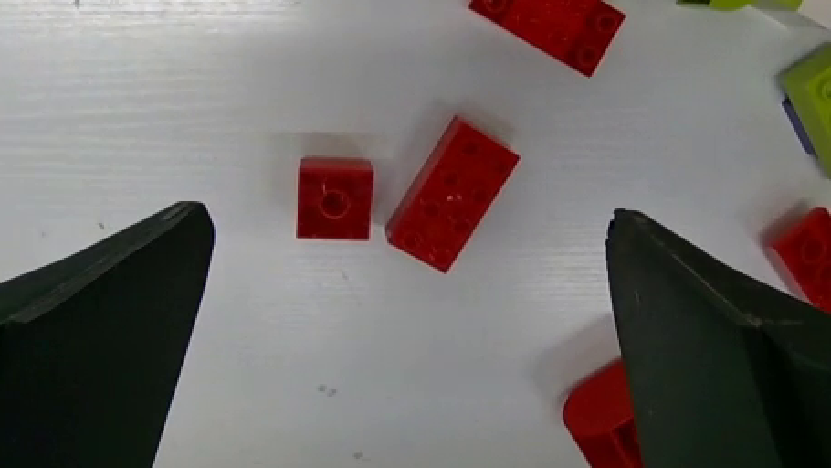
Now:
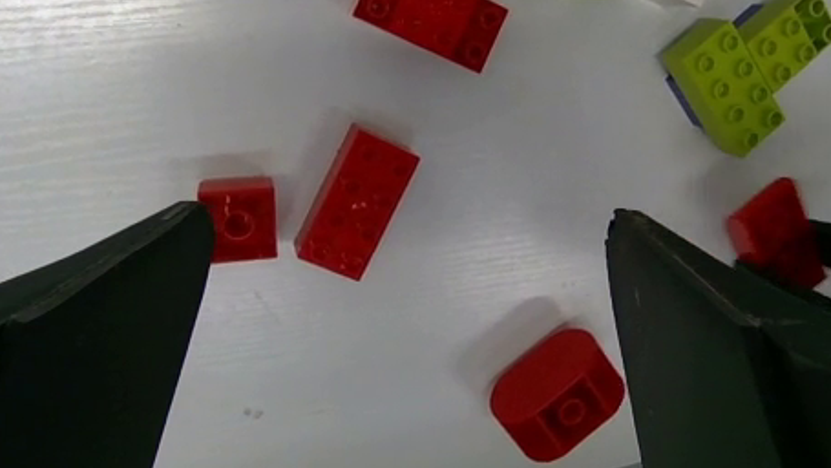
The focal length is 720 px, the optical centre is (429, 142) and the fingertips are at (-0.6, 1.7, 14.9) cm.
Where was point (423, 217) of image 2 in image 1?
[516, 217]
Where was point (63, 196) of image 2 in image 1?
[175, 157]
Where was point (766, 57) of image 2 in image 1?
out of view
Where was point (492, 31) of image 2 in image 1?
[607, 36]
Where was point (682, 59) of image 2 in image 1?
[803, 82]
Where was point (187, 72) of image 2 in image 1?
[300, 49]
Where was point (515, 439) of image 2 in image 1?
[585, 453]
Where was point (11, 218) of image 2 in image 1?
[126, 173]
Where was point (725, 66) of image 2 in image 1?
out of view
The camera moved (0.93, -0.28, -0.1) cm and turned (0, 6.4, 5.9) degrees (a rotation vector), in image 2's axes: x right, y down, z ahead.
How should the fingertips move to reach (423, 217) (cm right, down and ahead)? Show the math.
Match in image 1: (516, 217)
Lens distortion: small
Without the rotation = (516, 217) rotated by (0, -6.4, -5.9) degrees = (442, 211)
Disparity in x = 442 − 423 = 19 px
Pixels from centre = 442 − 429 = 13 px
Depth = (focal length × move right − pixels from centre × move ahead) / disparity = (720 × 0.93 − 13 × (-0.1)) / 19 = (669.6 − (-1.3)) / 19 = 670.9 / 19 = 35.3 cm
Right of the camera = (x − centre x) × depth / focal length = (423 − 429) × 35.3 / 720 = -0.3 cm
Down from the camera = (y − centre y) × depth / focal length = (217 − 142) × 35.3 / 720 = 3.7 cm
Offset = (right, down, depth) − fingertips = (-0.3, 3.7, 35.3) − (-0.6, 1.7, 14.9) = (0.3, 2.0, 20.4) cm
Between the fingers? no
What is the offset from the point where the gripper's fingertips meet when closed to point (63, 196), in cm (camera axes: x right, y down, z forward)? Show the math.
Match in image 1: (175, 157)
Lens distortion: small, but the shift is too small to rely on once the turn is undone
Depth by eye ≈ 30.2 cm
Right of the camera ≈ -15.5 cm
Down from the camera ≈ 2.3 cm
Offset = (right, down, depth) − fingertips = (-15.5, 2.3, 30.2) − (-0.6, 1.7, 14.9) = (-14.9, 0.6, 15.3) cm
Between the fingers? no
